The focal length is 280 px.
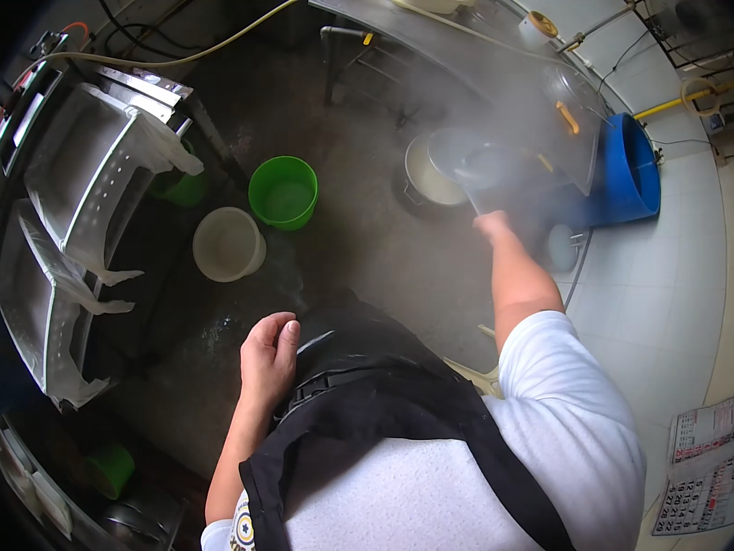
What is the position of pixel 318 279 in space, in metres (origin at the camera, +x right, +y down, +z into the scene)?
(-0.231, 0.017, 1.330)

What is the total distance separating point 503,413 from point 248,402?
0.30m

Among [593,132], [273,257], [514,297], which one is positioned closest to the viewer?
[514,297]

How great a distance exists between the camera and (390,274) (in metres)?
1.40

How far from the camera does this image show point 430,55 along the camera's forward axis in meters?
0.68

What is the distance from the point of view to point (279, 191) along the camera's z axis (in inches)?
42.67

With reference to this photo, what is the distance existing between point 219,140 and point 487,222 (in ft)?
2.93

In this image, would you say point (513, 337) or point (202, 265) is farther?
point (202, 265)

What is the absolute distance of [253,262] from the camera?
1058 mm

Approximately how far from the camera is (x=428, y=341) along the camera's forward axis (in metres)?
1.43

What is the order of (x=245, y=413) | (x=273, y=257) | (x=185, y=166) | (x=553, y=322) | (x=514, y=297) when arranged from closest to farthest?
1. (x=553, y=322)
2. (x=245, y=413)
3. (x=514, y=297)
4. (x=185, y=166)
5. (x=273, y=257)

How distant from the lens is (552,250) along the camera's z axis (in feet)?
4.26

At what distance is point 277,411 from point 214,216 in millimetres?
894

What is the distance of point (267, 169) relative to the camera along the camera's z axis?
1.02m

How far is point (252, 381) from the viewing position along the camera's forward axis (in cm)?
32.5

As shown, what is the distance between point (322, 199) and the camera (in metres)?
1.38

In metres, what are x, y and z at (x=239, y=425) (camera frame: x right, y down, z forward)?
(-0.176, 0.200, 0.315)

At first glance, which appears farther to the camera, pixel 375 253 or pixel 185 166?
pixel 375 253

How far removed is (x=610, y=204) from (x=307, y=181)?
1354mm

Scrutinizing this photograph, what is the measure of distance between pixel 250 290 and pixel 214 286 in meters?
0.20

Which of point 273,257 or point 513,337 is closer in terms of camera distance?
point 513,337

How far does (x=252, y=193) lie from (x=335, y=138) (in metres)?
0.59

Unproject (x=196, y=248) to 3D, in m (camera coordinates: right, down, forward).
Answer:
(-0.690, -0.112, 0.993)
